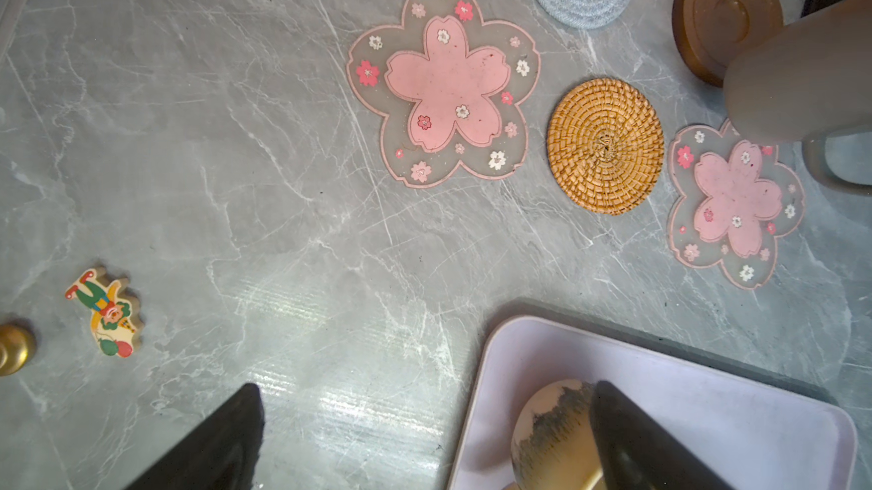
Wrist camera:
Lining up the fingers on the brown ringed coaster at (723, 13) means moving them 267 mm right and 100 mm up.
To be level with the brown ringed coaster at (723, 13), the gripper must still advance 285 mm.
